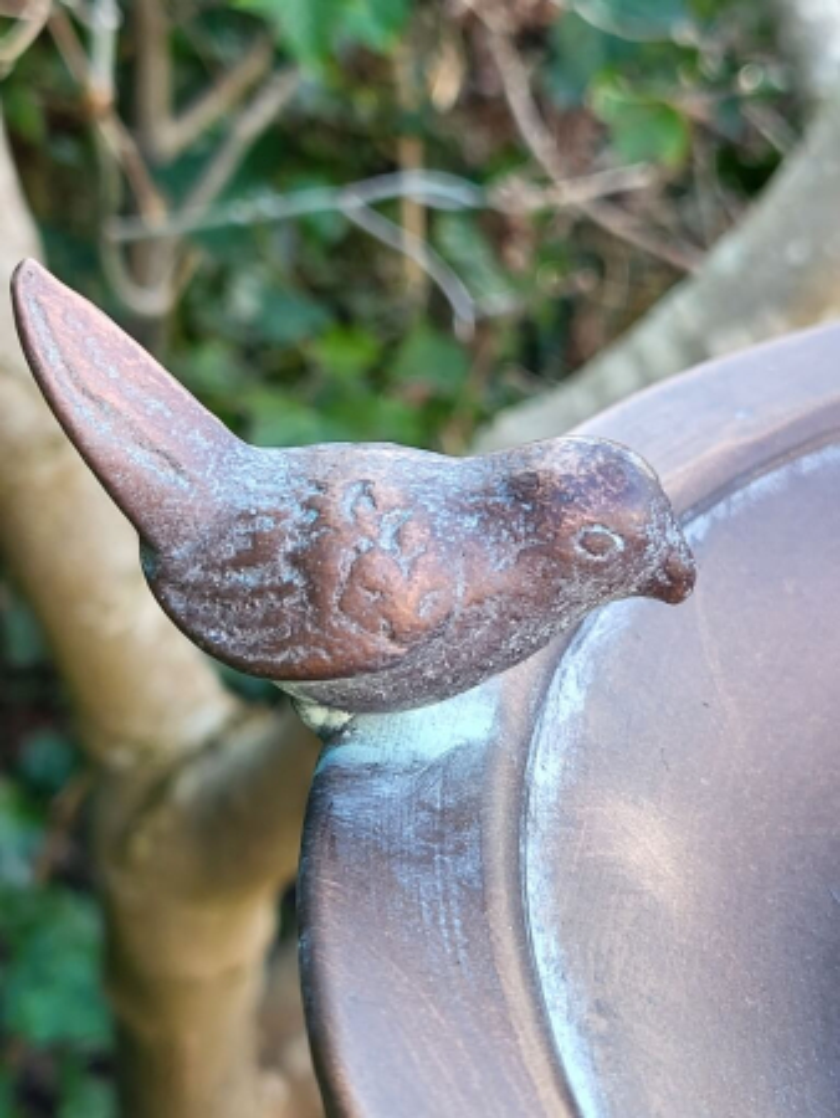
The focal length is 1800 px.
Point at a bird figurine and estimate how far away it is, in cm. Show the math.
Pixel: (346, 530)
Endpoints: (48, 401), (679, 599)
Apparent size = sqrt((679 - 48)^2 + (599 - 401)^2) = 661 px
Real size ≈ 8.2 cm
Depth = focal length * real size / apparent size = 1800 * 8.2 / 661 = 22.3 cm
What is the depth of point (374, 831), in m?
0.222
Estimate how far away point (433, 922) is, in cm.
21.6
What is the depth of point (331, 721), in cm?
23.3
